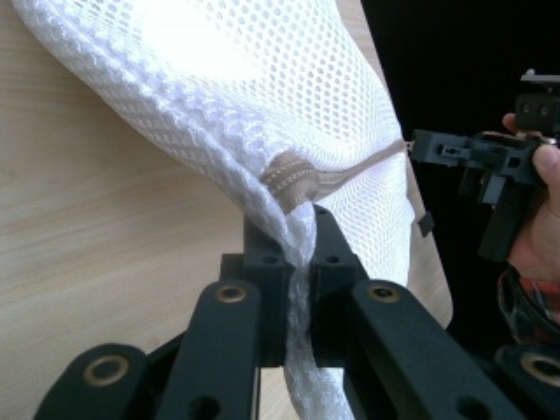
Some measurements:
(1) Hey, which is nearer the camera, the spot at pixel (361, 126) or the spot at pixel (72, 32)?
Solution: the spot at pixel (72, 32)
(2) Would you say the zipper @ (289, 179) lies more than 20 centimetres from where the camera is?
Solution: nope
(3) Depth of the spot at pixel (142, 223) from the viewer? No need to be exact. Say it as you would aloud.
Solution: eighteen centimetres
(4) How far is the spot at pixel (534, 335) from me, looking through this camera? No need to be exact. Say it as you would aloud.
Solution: thirty-six centimetres
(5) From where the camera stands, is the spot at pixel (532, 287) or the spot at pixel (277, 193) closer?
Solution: the spot at pixel (277, 193)
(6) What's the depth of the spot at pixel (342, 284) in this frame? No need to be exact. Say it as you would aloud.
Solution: eight centimetres
